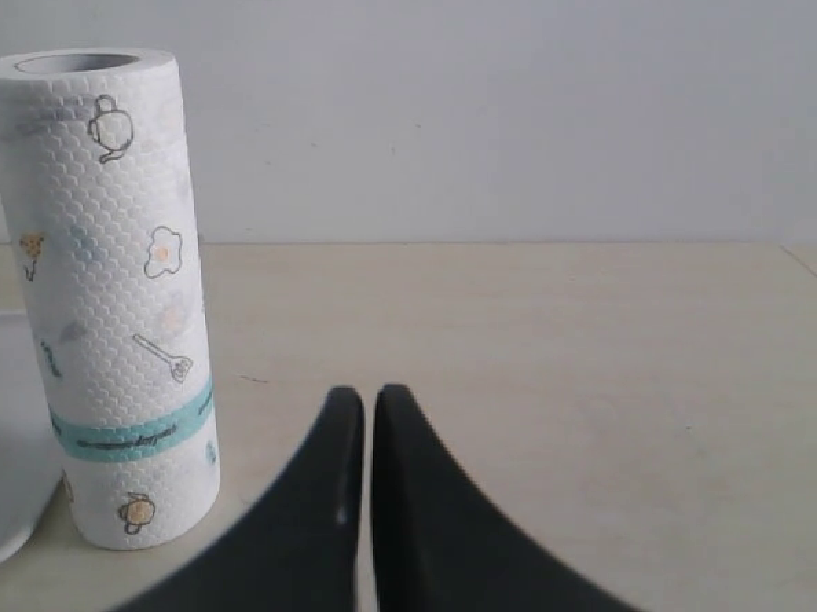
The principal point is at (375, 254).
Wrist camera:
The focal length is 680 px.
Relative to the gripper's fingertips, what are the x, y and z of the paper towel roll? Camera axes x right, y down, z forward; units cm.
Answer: -11.6, -8.4, 15.3
